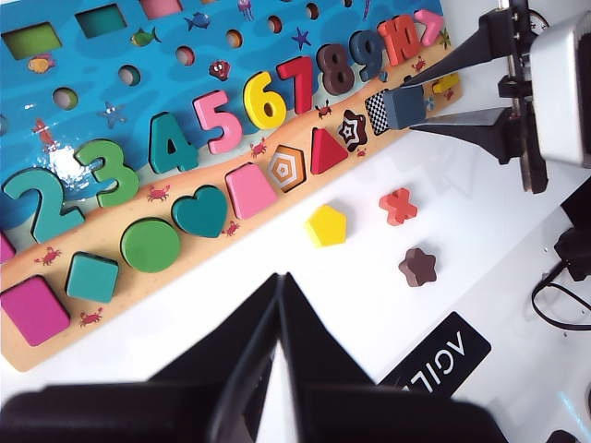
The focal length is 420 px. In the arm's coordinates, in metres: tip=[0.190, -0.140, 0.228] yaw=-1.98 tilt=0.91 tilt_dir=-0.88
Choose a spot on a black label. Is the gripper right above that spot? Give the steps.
Black label: at (436, 358)
Spot straight below the gripper: (182, 325)
Gap right in the picture ~ 0.259 m
Gap up in the picture ~ -0.023 m
Picture right, in the arm's axes = (cos(yaw), sin(yaw)) = (cos(-1.98), sin(-1.98)) = (-0.398, -0.917)
Picture up, in the arm's axes = (-sin(yaw), cos(yaw)) = (0.917, -0.398)
Move = gap right * picture right + gap up * picture up = 0.259 * (-0.398, -0.917) + (-0.023) * (0.917, -0.398) = (-0.124, -0.228) m
Target = tip + move = (0.190, -0.140) + (-0.124, -0.228) = (0.066, -0.368) m
Length of the move = sqrt((-0.124)**2 + (-0.228)**2) = 0.260 m
Lined up (within 0.02 m)? 0.260 >= 0.02, so no
